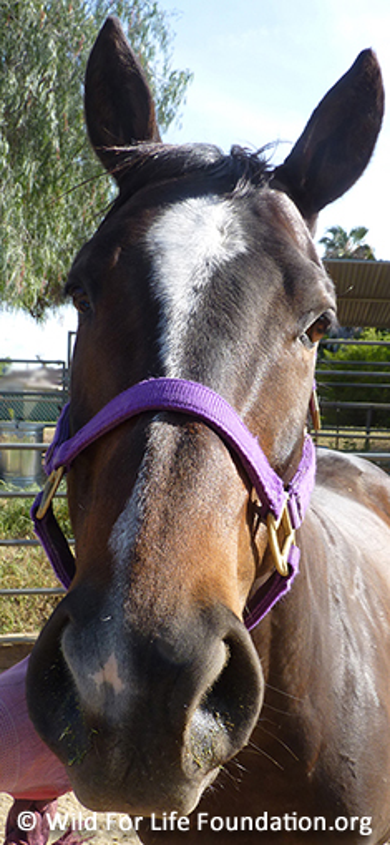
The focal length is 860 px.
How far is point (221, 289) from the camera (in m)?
0.62
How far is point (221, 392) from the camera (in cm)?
59.0
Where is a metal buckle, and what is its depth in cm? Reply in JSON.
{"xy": [274, 538], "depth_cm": 61.1}
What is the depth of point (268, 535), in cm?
61.6
